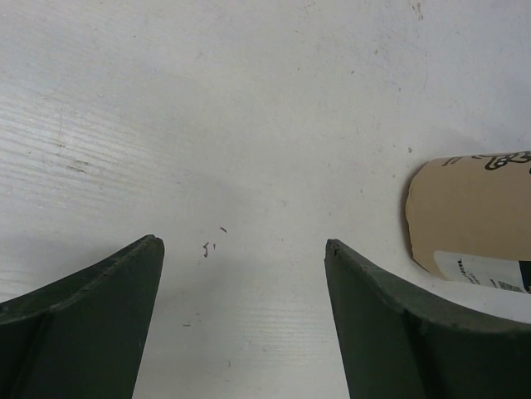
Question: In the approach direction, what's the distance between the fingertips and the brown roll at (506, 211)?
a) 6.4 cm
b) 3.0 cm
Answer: a) 6.4 cm

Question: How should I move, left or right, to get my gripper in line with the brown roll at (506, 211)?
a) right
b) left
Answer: a) right

